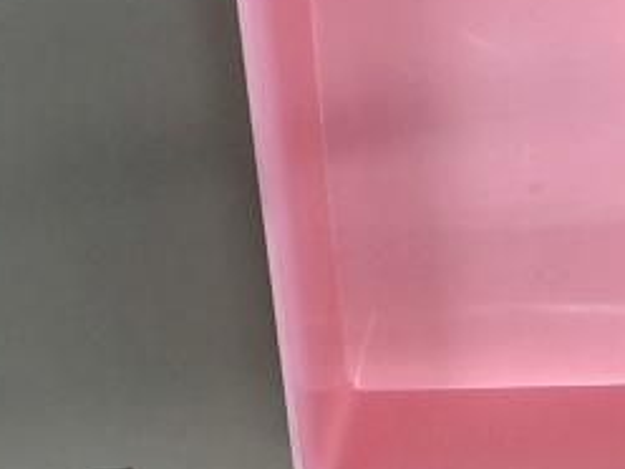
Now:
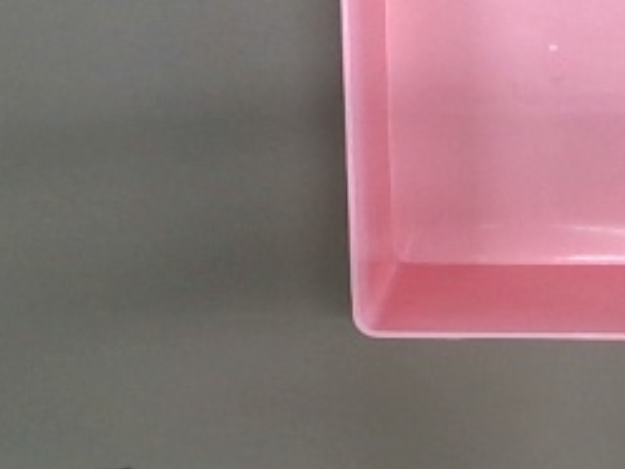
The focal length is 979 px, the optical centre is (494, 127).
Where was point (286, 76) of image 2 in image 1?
[201, 193]
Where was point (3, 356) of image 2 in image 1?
out of view
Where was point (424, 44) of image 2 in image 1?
[370, 150]
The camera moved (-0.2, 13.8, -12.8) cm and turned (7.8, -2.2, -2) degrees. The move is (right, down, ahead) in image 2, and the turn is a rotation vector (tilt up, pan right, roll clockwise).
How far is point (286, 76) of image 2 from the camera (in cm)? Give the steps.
In image 1: (201, 193)
Lens distortion: small
With the camera's turn undone = (201, 193) rotated by (-7.8, 2.2, 2) degrees = (232, 318)
Disparity in y = 318 − 76 = 242 px
Pixels from centre = 318 − 127 = 191 px
Depth = (focal length × move down − pixels from centre × move ahead) ÷ disparity = (979 × 13.8 − 191 × (-12.8)) ÷ 242 = (13510.2 − (-2444.8)) ÷ 242 = 15955 ÷ 242 = 65.9 cm
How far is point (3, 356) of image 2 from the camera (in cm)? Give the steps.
In image 1: out of view, so can't triangulate
Depth ≈ 71.6 cm
